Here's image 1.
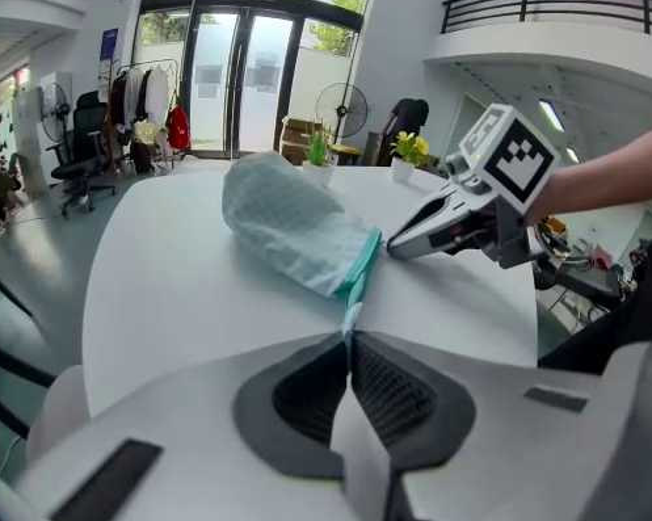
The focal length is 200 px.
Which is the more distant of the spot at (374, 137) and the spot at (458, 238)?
the spot at (374, 137)
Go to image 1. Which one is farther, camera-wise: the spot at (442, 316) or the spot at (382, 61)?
the spot at (382, 61)
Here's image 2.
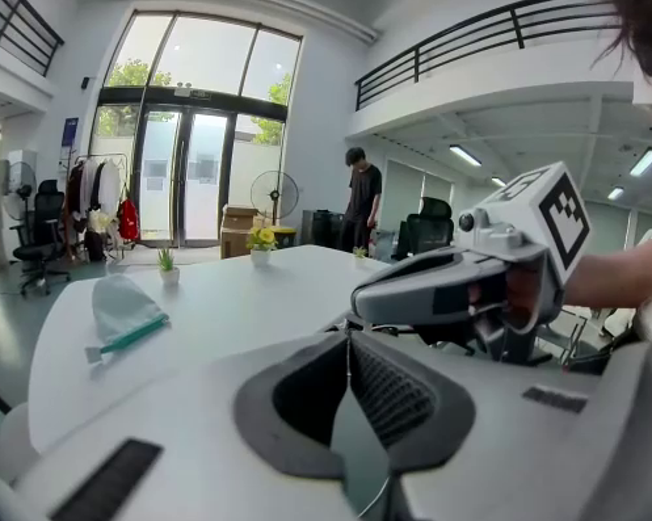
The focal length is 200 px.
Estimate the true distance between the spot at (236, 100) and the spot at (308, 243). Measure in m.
2.837 meters
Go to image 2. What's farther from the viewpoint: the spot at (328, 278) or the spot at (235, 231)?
the spot at (235, 231)
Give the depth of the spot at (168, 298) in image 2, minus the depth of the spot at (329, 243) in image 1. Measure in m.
0.264 meters
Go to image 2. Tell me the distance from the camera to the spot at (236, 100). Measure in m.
2.633 meters
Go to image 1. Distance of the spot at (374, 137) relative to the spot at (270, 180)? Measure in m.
3.067 meters
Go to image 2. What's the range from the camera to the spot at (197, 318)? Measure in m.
0.417 meters
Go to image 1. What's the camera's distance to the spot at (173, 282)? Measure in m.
0.155 meters
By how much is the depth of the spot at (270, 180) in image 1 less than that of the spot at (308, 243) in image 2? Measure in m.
3.065 meters
